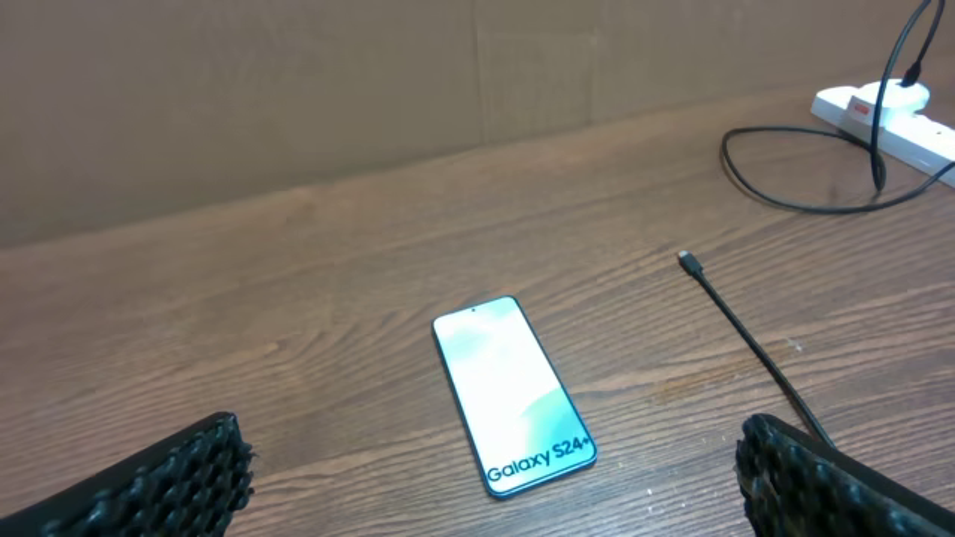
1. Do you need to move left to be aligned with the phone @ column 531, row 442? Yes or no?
No.
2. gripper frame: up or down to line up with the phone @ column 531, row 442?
Down.
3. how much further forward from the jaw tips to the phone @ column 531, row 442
16.7 cm.
